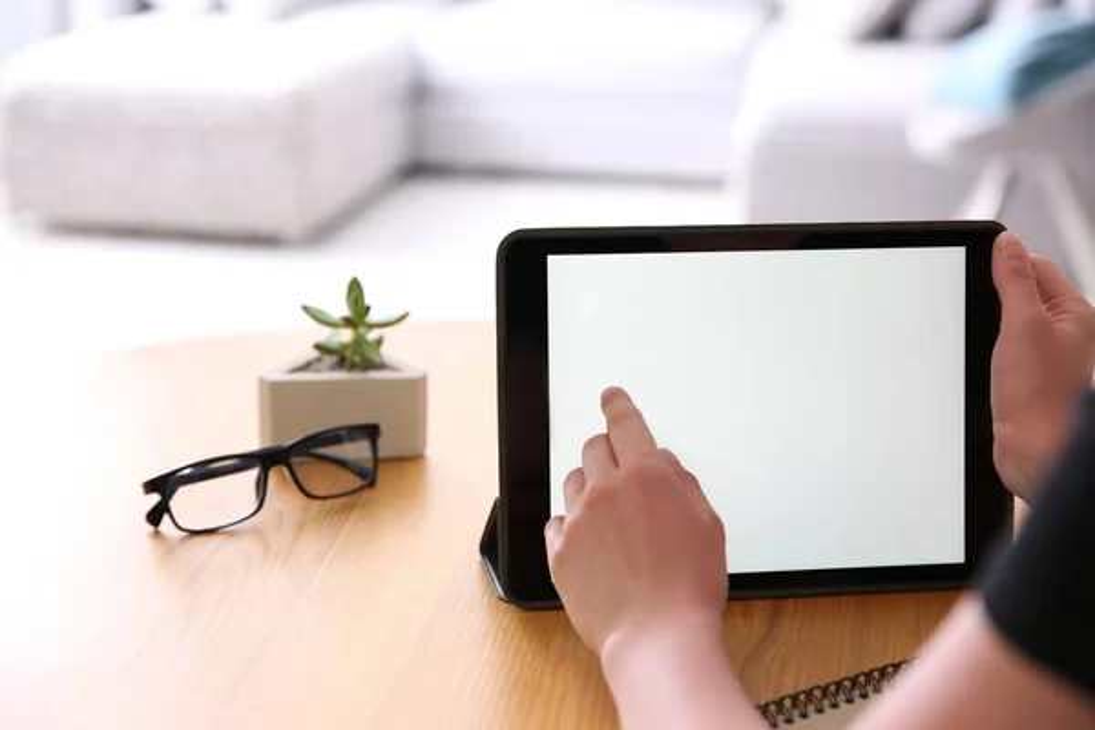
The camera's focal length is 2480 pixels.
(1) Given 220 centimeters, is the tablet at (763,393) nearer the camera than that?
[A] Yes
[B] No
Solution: A
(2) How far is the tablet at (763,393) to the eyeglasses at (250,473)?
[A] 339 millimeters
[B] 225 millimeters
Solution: A
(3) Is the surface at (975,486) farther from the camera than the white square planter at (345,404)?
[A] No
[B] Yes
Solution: A
